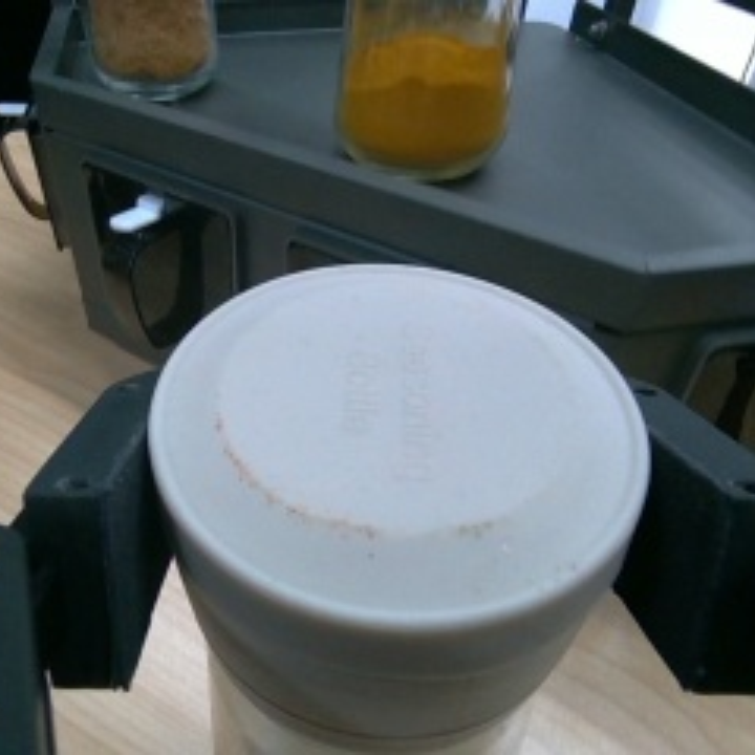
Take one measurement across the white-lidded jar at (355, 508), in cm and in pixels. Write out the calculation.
Real span: about 4.9 cm
Edge pixels: (168, 508), (640, 508)
Span in the image = 640 - 168 = 472 px
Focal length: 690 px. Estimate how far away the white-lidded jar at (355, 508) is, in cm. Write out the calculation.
Depth = focal length * real span / span in the image = 690 * 4.9 / 472 = 7.2 cm
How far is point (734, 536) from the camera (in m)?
0.068
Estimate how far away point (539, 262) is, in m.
0.187
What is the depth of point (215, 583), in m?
0.068
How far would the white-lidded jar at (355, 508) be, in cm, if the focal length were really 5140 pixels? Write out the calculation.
Depth = focal length * real span / span in the image = 5140 * 4.9 / 472 = 53.4 cm
